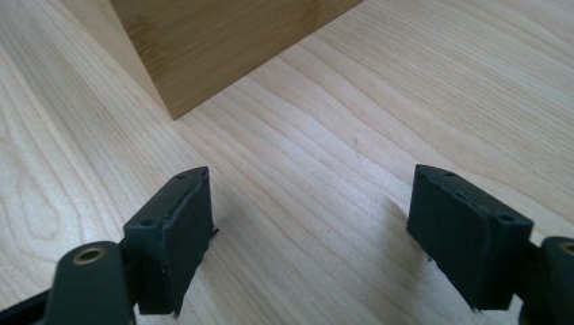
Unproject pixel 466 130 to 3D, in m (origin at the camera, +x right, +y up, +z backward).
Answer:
(0.076, 0.013, -0.124)

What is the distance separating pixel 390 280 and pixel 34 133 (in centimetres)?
15.1

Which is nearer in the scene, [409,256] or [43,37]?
[409,256]

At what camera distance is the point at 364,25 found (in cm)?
15.8

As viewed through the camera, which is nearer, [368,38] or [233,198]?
[233,198]

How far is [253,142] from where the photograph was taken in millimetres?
120

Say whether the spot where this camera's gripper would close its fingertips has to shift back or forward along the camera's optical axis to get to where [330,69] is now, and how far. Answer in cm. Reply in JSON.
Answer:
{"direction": "forward", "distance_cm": 2.9}

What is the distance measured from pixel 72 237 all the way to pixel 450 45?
0.612ft

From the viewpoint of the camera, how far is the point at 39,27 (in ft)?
0.516

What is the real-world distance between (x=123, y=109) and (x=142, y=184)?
0.041m

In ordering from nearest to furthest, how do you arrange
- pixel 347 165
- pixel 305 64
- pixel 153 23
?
pixel 153 23, pixel 347 165, pixel 305 64

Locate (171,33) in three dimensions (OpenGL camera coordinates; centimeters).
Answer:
(-3.9, 4.4, -9.9)

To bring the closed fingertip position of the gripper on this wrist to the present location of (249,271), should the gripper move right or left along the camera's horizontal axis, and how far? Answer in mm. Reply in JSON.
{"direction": "left", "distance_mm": 21}

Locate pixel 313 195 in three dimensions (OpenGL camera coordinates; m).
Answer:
(0.010, -0.012, -0.109)

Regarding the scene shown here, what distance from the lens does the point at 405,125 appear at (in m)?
0.125

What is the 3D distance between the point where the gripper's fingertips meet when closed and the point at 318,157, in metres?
0.010

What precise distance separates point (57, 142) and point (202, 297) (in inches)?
3.53

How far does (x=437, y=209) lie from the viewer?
75 millimetres

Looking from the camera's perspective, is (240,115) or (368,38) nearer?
(240,115)

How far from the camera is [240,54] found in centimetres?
12.9

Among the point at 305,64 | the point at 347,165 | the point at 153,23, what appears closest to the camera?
the point at 153,23

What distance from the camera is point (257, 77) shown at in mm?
139

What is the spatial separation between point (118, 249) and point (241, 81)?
0.320 ft

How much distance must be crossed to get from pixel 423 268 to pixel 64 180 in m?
0.134

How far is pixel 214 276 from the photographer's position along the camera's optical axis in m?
0.095

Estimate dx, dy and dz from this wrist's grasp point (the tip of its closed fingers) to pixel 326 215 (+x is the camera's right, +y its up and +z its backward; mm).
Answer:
(6, -13, 7)

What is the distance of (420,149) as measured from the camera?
119mm
